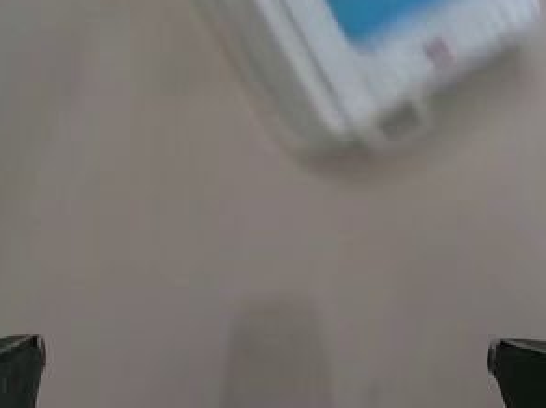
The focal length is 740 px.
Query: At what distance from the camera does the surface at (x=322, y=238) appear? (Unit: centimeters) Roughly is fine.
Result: 19 cm
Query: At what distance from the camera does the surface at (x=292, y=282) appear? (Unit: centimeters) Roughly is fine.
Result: 19 cm
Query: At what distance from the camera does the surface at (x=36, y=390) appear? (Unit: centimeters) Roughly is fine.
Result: 10 cm
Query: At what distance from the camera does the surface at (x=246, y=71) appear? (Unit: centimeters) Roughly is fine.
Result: 19 cm
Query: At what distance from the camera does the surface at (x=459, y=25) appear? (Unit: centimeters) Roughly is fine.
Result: 17 cm
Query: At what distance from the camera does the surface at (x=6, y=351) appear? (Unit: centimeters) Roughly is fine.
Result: 9 cm
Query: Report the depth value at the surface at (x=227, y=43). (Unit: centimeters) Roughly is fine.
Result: 19 cm
